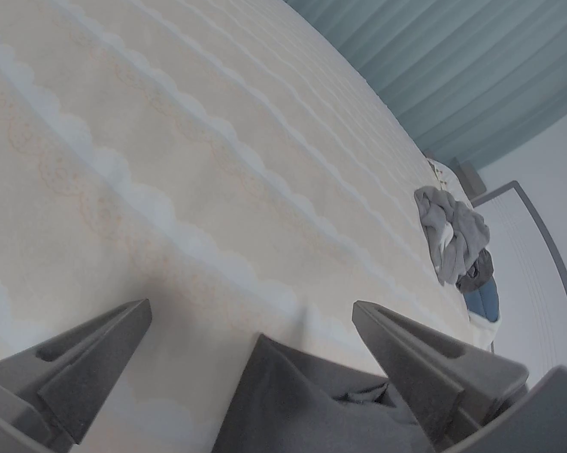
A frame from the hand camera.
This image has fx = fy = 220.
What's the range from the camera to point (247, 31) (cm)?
It's 25.1 centimeters away.
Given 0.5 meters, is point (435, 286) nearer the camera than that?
Yes
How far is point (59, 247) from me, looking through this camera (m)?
Point (59, 247) sits about 0.061 meters away.
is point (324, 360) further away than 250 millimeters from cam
No
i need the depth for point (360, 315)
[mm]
Around 99 millimeters.
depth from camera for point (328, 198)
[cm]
Point (328, 198) sits about 20.4 centimeters away.
